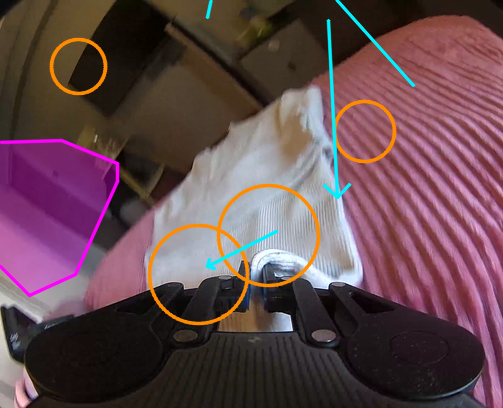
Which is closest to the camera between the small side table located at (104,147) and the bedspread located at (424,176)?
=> The bedspread.
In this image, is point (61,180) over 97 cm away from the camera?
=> Yes.
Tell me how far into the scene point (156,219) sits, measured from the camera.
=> 55 cm.
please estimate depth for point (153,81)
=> 149 cm.
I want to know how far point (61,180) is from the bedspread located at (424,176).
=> 325 cm.
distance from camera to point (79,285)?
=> 147 cm.
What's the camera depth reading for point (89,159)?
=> 198 cm.
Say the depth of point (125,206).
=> 201 cm.
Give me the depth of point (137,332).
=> 5 cm.
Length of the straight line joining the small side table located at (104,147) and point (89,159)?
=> 63 cm.
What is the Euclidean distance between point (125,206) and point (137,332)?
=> 230 cm.
